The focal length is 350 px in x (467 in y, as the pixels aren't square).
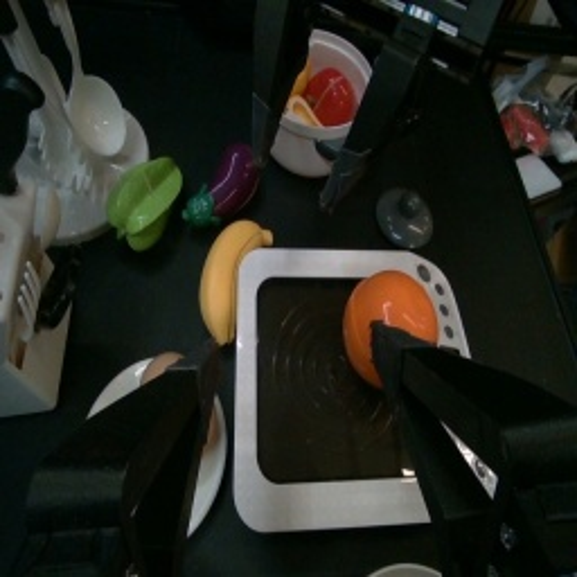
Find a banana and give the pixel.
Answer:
[233,276]

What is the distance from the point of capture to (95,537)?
68 mm

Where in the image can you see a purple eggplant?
(233, 176)

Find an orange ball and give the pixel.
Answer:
(395,316)

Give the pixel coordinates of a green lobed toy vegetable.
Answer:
[145, 199]

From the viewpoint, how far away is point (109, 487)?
0.226 ft

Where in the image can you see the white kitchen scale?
[282, 282]

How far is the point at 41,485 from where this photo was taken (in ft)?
0.23

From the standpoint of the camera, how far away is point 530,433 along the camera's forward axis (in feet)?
0.24

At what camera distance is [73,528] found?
6.8cm

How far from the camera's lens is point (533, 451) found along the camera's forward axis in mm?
72
